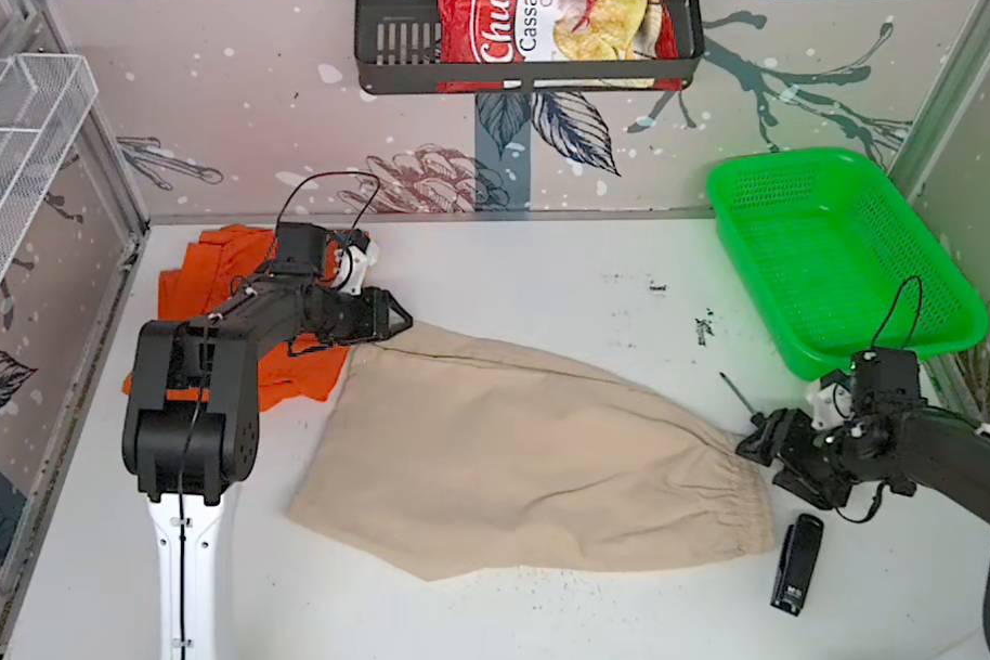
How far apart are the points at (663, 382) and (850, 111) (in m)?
0.49
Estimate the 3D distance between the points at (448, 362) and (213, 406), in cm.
45.9
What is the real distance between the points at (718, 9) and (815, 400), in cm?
50.4
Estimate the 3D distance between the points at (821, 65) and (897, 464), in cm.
61.8
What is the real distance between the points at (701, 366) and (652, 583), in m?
0.31
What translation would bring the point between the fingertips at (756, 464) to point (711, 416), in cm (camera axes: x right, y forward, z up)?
-4.0, 4.7, 4.9
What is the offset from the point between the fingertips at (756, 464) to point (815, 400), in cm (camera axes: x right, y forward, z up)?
5.4, -3.7, 8.2
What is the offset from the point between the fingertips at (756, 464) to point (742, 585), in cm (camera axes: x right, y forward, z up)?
-4.6, -8.4, -11.4
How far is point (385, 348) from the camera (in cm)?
104.4
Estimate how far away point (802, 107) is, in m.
1.14
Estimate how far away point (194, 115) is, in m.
1.12
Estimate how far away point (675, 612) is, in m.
0.85
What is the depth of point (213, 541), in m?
0.63
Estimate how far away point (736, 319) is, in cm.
110.9
